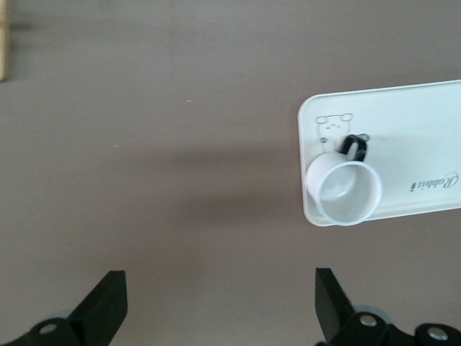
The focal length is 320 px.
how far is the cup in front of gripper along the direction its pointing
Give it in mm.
371 mm

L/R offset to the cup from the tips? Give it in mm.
179 mm right

